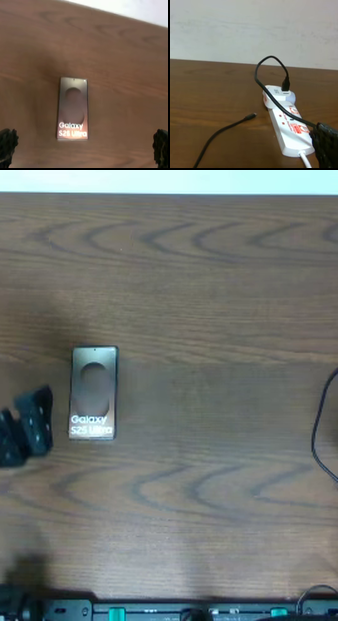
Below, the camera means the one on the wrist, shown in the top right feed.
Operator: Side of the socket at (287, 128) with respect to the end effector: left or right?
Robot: Right
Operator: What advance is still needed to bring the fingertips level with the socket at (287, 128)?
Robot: Around 6.4 in
